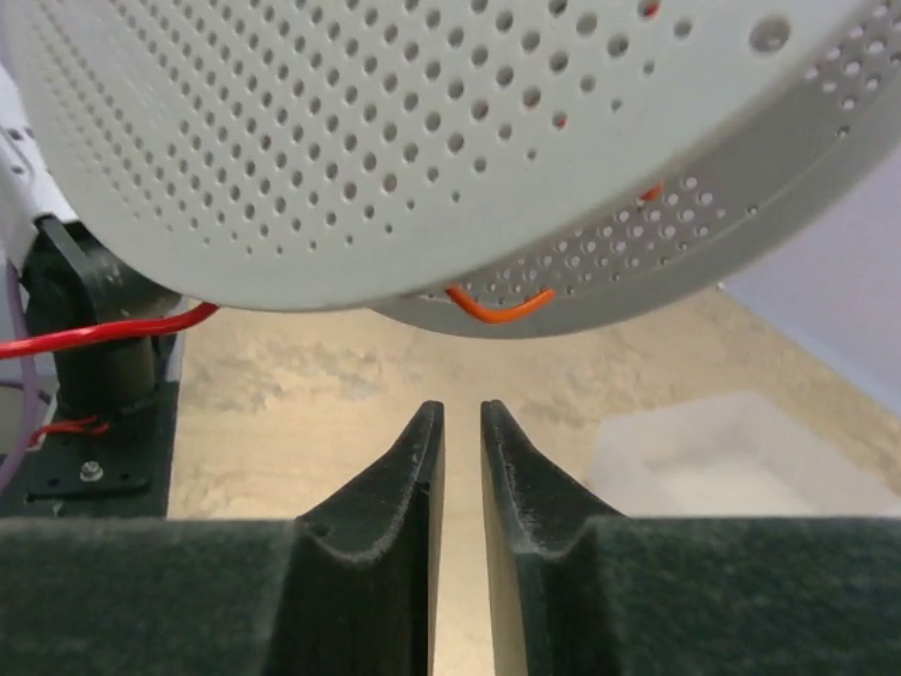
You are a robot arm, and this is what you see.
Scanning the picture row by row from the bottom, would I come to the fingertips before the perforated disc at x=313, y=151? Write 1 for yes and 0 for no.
1
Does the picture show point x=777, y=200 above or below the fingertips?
above
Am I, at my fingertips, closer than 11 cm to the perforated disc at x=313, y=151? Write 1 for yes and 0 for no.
1
